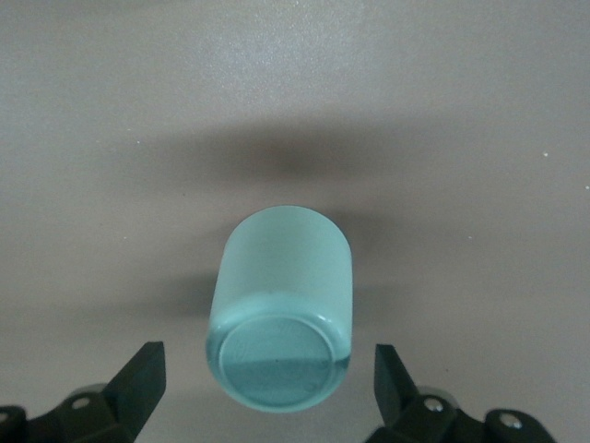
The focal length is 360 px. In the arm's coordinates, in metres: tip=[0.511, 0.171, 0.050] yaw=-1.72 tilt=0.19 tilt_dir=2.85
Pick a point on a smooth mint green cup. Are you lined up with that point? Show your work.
Smooth mint green cup: at (279, 336)
Where the gripper would land: (273, 352)
Error right in the image ≈ 0.005 m
Error up in the image ≈ 0.027 m
Image right, in the arm's axes = (cos(yaw), sin(yaw)) = (cos(-1.72), sin(-1.72)) = (-0.149, -0.989)
Image up, in the arm's axes = (-sin(yaw), cos(yaw)) = (0.989, -0.149)
Move = error right * image right + error up * image up = 0.005 * (-0.149, -0.989) + 0.027 * (0.989, -0.149) = (0.026, -0.009) m
Goal = tip + move = (0.511, 0.171) + (0.026, -0.009) = (0.537, 0.162) m
Length of the move = sqrt(0.026^2 + (-0.009)^2) = 0.028 m
Lined up (within 0.02 m)? 0.028 >= 0.02, so no
